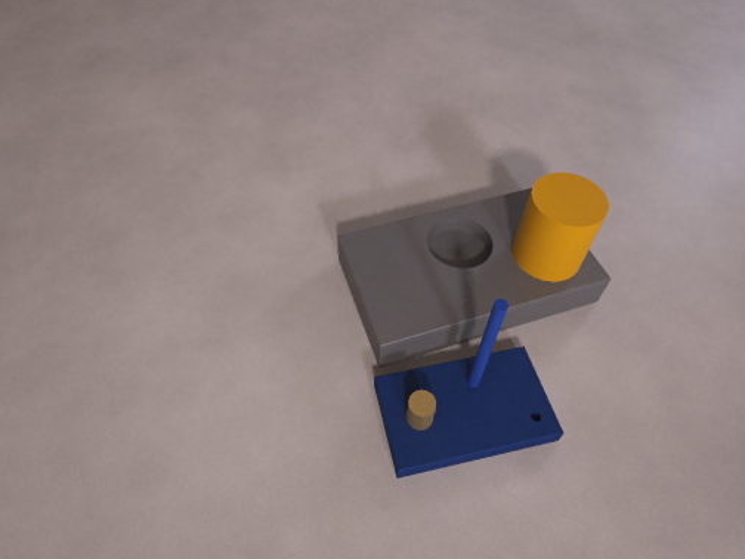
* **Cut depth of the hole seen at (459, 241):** 10 millimeters
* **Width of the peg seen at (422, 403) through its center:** 11 millimeters
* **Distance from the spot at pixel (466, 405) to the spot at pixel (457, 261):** 74 millimeters
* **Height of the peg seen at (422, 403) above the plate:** 14 millimeters
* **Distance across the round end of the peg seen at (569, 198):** 32 millimeters
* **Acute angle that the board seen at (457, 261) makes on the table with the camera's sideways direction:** 19 degrees
